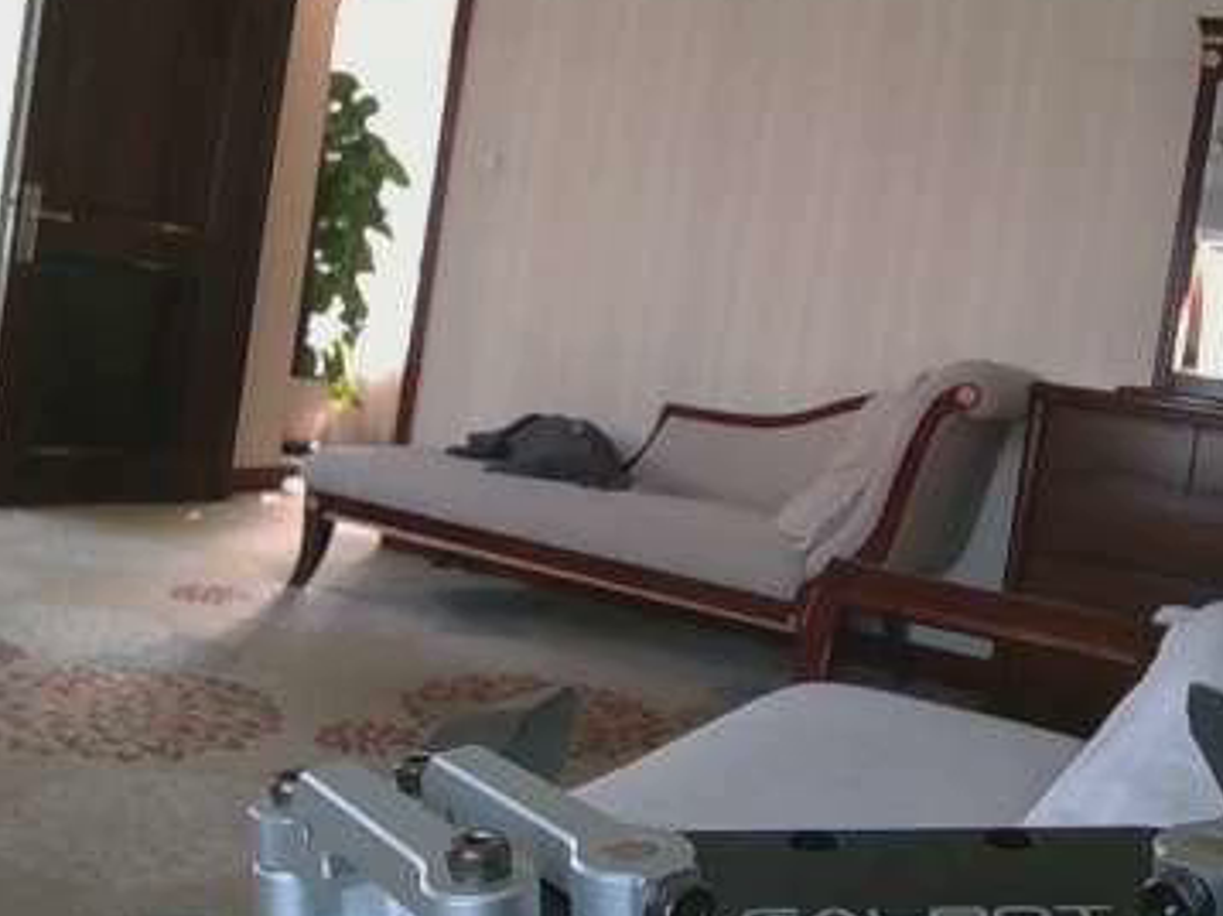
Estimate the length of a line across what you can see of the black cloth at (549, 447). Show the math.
True size ≈ 46.8 cm
Endpoints: (472, 434), (620, 459)
Size in pixels = sqrt((620 - 472)^2 + (459 - 434)^2) = 150 px
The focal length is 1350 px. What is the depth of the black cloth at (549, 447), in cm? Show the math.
Depth = focal length * true size / size in pixels = 1350 * 46.8 / 150 = 421.2 cm
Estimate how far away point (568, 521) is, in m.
3.432
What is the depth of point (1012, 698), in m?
3.290
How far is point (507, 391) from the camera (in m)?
4.345
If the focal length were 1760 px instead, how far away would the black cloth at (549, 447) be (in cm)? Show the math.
Depth = focal length * true size / size in pixels = 1760 * 46.8 / 150 = 549.1 cm
